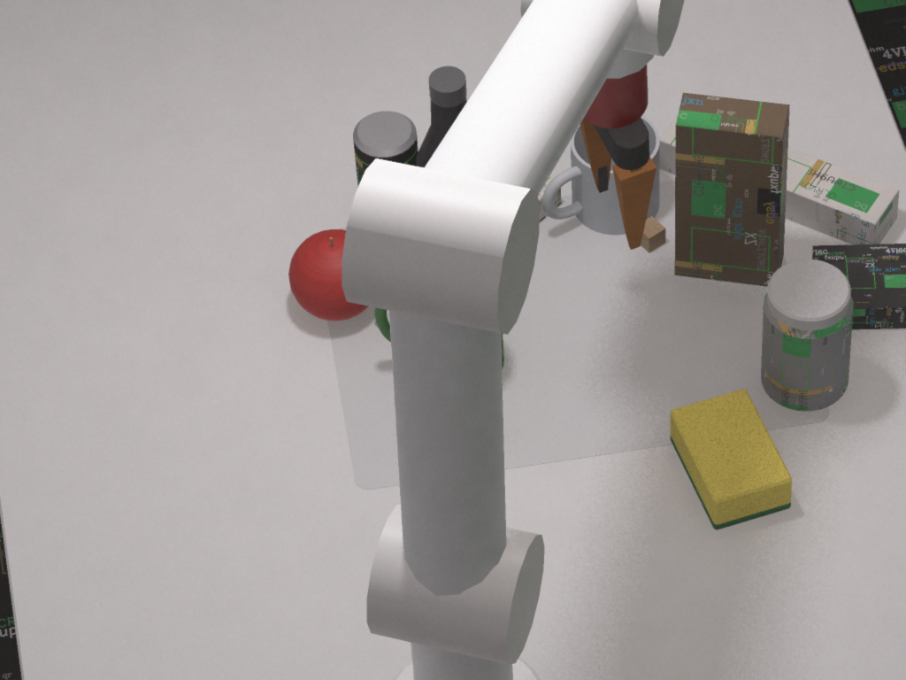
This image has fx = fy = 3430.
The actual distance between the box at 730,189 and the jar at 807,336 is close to 16 centimeters.
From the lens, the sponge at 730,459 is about 273 centimeters away.
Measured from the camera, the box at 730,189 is 281 centimeters away.
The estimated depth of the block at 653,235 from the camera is 292 centimeters.
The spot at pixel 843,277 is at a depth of 274 centimeters.
